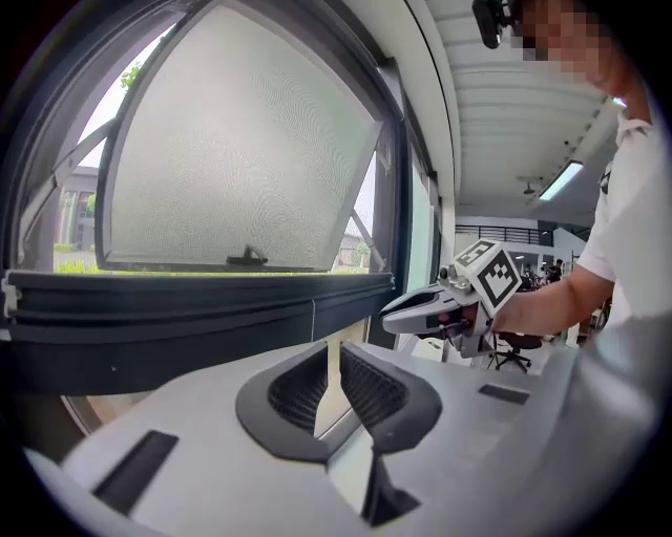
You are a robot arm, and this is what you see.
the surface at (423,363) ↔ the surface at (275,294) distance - 19 cm
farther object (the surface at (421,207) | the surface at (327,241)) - the surface at (421,207)
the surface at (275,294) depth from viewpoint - 20 cm
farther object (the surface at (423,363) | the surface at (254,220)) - the surface at (254,220)
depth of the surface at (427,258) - 194 cm
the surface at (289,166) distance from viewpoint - 45 cm
